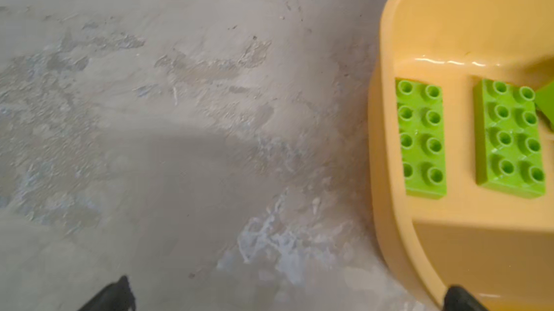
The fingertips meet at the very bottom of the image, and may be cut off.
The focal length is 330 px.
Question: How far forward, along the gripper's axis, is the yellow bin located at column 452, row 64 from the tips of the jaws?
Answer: 14.1 cm.

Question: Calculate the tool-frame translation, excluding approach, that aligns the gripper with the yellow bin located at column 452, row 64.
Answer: Right: 10.3 cm, up: 2.1 cm.

